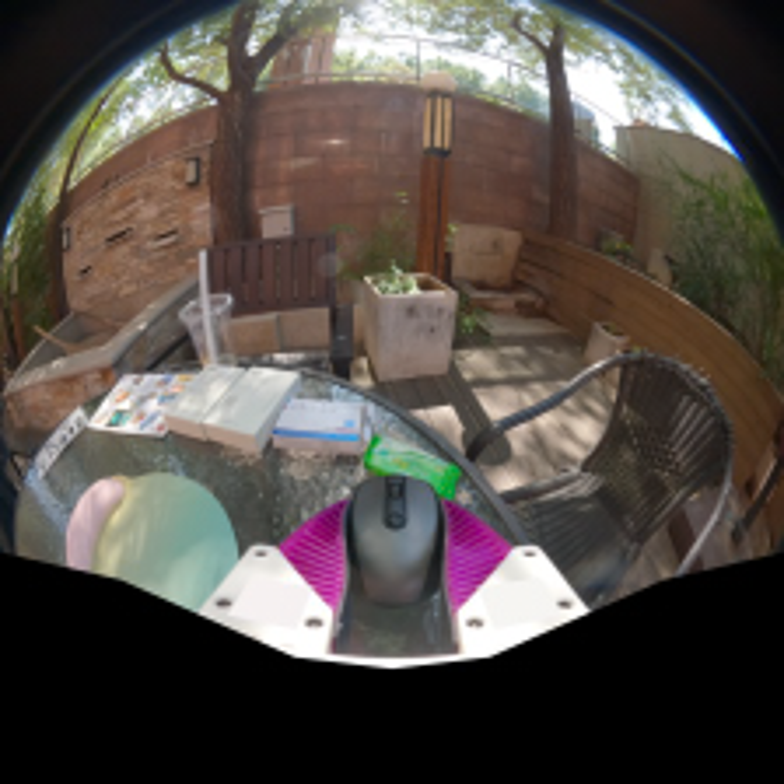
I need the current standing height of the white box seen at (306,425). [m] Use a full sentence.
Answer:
In this pose, the height of the white box seen at (306,425) is 0.018 m.
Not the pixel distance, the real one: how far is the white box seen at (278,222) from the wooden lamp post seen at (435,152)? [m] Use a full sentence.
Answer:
The vector from the white box seen at (278,222) to the wooden lamp post seen at (435,152) has a length of 1.724 m.
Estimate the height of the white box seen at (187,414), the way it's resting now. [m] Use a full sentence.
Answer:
The white box seen at (187,414) rises 0.031 m from the work surface.
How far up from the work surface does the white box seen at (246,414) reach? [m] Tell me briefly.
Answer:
The white box seen at (246,414) stands 0.028 m high.
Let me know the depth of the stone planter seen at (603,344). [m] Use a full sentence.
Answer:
The stone planter seen at (603,344) lies at roughly 1.815 m from the camera.
